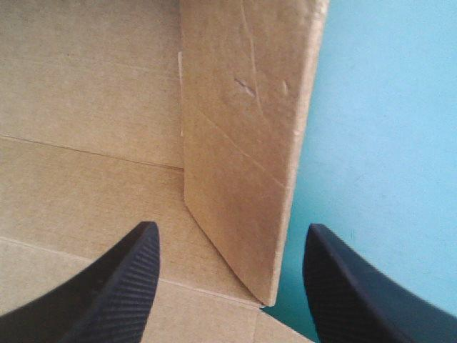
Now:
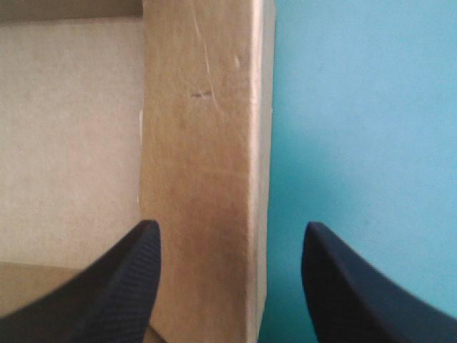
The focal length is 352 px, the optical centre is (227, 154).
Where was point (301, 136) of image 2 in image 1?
[333, 123]
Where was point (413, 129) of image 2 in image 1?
[425, 123]
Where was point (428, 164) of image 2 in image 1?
[436, 152]
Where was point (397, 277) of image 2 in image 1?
[407, 244]
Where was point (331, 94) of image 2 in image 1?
[360, 91]
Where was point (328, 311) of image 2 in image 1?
on the gripper
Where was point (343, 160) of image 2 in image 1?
[367, 144]
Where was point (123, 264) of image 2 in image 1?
on the gripper
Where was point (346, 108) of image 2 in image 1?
[372, 103]
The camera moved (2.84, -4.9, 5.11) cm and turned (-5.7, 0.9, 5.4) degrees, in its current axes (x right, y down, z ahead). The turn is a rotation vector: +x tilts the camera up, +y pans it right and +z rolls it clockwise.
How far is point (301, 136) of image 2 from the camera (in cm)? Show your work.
Same point in image 1: (333, 123)
Lens distortion: small
With the camera's turn undone = (333, 123) rotated by (5.7, -0.9, -5.4) degrees = (323, 78)
Parallax in y = 78 - 136 = -58 px
Pixels from centre = 78 - 154 = -76 px
Depth = (focal length × move down - pixels from centre × move ahead) / parallax = (352 × (-4.9) - (-76) × 5.11) / (-58) = (-1724.8 - (-388.36)) / (-58) = -1336.44 / (-58) = 23.0 cm
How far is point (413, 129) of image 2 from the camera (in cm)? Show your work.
Same point in image 1: (425, 123)
Lens distortion: small
With the camera's turn undone = (425, 123) rotated by (5.7, -0.9, -5.4) degrees = (415, 69)
Parallax in y = 69 - 129 = -60 px
Pixels from centre = 69 - 154 = -85 px
Depth = (focal length × move down - pixels from centre × move ahead) / parallax = (352 × (-4.9) - (-85) × 5.11) / (-60) = (-1724.8 - (-434.35)) / (-60) = -1290.45 / (-60) = 21.5 cm
